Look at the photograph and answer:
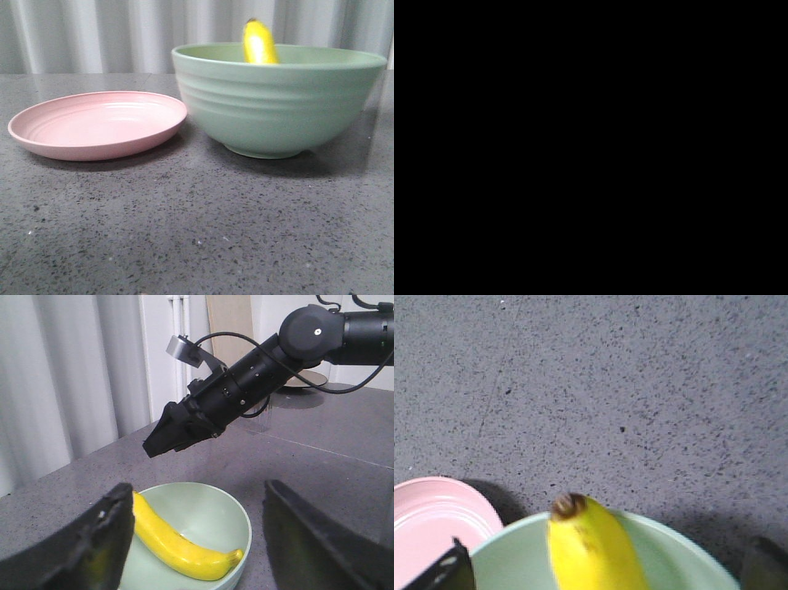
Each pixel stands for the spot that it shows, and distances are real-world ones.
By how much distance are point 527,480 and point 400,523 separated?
12.2cm

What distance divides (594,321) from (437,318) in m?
0.215

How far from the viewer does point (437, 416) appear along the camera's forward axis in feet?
1.492

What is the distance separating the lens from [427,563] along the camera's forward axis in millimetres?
369

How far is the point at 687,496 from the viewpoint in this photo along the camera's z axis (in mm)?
308

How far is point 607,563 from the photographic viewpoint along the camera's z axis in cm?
18.2

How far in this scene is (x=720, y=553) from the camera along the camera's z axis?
282 millimetres

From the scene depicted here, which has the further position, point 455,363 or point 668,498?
point 455,363

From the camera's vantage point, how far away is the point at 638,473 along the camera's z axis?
0.331m

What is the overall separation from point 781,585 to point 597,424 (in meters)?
0.286

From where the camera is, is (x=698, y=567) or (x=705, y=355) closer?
(x=698, y=567)

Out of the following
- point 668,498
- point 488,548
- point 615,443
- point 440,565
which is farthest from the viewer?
point 615,443

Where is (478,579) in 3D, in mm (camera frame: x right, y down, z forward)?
(-62, 75, 244)

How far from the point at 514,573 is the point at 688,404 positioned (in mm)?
179

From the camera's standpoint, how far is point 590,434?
14.40 inches

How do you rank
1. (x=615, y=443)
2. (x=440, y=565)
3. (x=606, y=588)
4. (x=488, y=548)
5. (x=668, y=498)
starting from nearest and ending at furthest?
(x=440, y=565)
(x=606, y=588)
(x=488, y=548)
(x=668, y=498)
(x=615, y=443)

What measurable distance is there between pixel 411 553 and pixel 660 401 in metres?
0.244

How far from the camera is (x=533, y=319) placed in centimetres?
46.0

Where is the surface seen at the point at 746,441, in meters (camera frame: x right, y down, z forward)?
(0.108, -0.001, 0.307)

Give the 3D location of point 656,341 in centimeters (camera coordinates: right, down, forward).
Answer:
(5.6, -8.7, 38.0)

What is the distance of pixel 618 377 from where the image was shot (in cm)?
38.0

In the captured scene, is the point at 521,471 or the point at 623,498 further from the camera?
the point at 521,471

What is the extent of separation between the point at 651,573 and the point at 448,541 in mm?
200
